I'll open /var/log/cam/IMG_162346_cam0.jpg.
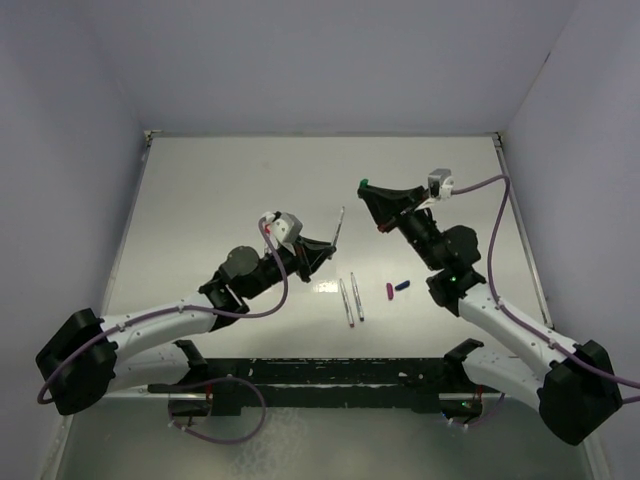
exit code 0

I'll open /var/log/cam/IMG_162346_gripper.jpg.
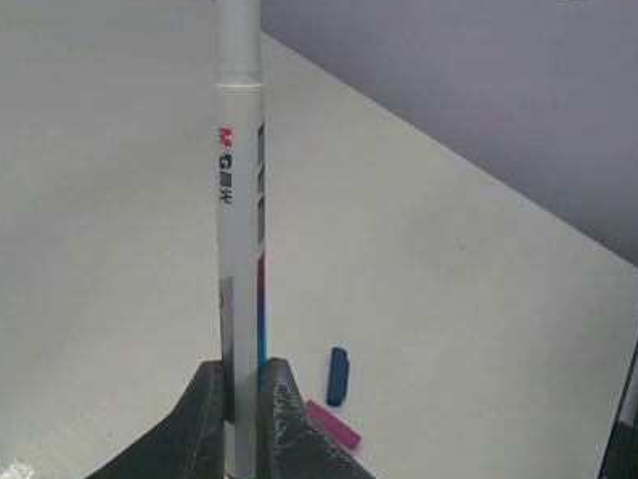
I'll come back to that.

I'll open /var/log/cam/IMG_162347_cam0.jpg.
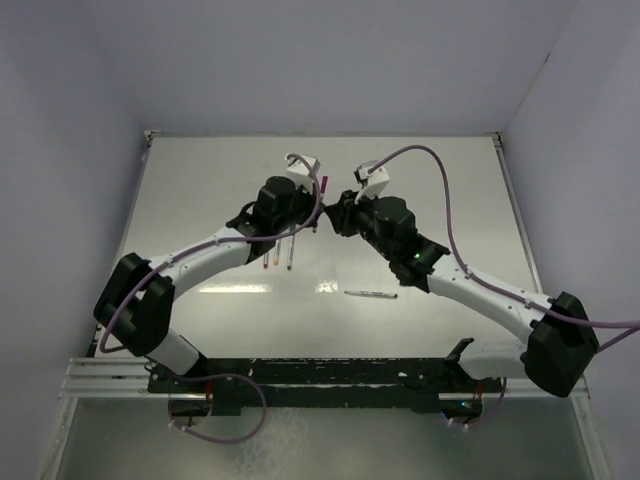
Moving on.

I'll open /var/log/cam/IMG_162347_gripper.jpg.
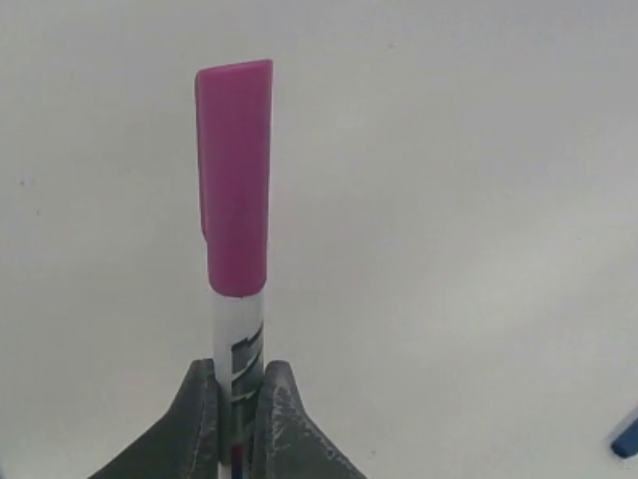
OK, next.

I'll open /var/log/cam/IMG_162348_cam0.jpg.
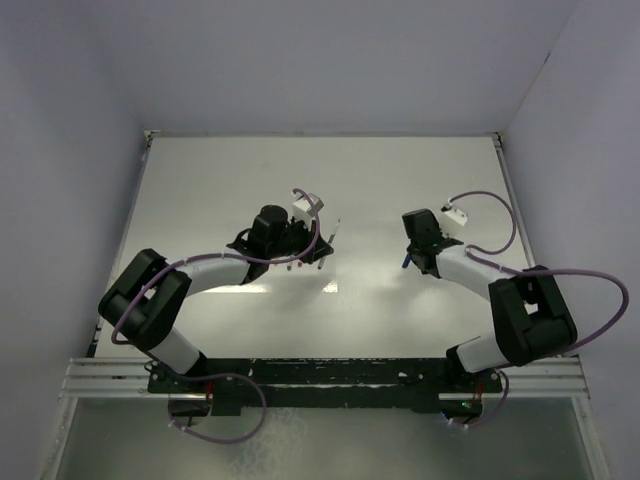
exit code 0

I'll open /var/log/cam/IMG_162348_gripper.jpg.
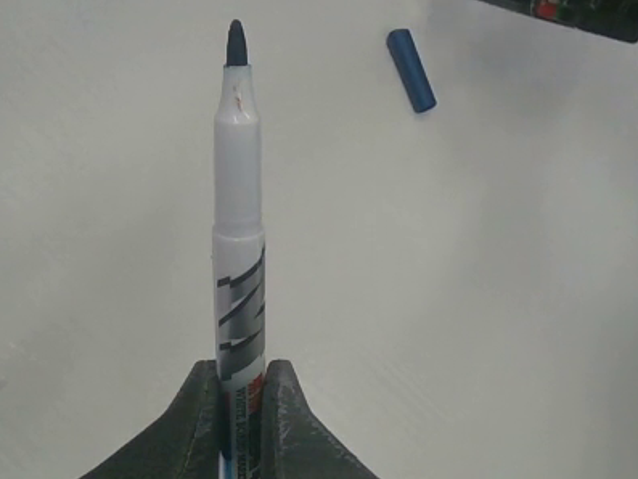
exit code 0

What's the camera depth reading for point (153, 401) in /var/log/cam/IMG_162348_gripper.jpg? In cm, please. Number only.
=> 21.6
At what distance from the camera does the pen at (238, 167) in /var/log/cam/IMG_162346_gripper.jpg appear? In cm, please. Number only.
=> 12.7
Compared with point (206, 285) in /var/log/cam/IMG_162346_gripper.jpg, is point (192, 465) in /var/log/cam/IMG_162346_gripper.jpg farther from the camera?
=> Nope
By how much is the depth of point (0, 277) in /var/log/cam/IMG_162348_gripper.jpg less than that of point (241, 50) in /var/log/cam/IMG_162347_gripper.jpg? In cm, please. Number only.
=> 15.1
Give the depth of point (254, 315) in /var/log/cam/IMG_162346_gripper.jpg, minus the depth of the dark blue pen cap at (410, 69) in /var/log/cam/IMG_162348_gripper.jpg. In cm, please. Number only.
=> -18.0
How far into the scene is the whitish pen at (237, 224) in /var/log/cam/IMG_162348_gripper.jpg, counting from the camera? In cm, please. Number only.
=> 11.2
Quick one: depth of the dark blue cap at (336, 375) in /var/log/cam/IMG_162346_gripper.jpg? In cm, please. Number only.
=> 41.6
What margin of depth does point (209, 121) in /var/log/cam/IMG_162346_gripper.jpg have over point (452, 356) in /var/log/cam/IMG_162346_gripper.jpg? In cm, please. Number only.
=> 10.9
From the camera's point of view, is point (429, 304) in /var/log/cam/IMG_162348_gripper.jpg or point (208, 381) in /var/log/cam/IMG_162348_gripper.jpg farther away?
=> point (429, 304) in /var/log/cam/IMG_162348_gripper.jpg
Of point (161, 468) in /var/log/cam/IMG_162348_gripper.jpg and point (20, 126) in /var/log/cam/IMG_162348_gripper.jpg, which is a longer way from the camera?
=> point (20, 126) in /var/log/cam/IMG_162348_gripper.jpg
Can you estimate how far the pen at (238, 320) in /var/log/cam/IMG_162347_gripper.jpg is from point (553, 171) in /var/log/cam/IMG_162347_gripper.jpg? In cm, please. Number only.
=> 32.9
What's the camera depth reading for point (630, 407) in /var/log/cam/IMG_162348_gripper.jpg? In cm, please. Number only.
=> 33.8
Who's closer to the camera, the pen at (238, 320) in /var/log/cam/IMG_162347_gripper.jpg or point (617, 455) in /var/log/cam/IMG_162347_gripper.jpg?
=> pen at (238, 320) in /var/log/cam/IMG_162347_gripper.jpg
